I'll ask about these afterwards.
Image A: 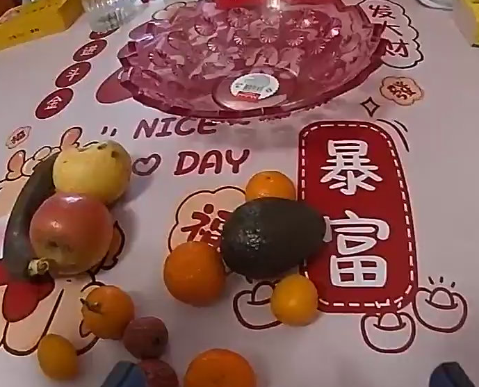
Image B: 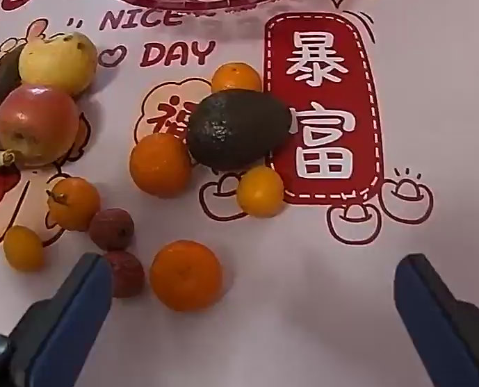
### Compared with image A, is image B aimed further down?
yes

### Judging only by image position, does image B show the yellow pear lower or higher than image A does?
higher

